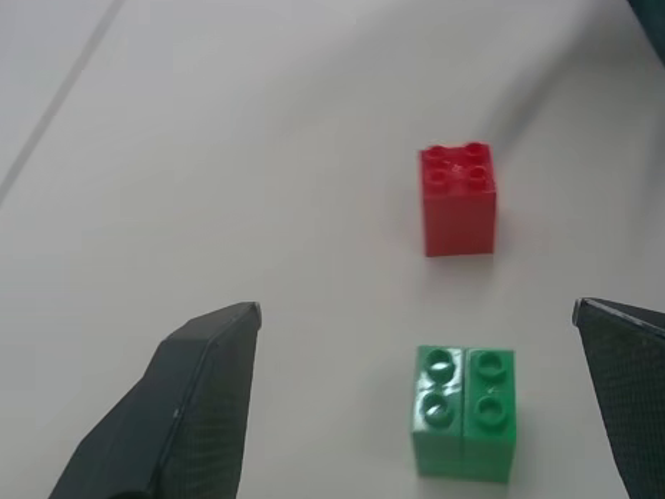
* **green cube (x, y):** (472, 409)
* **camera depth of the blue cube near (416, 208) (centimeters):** Not visible
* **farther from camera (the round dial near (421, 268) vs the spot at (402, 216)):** Not found
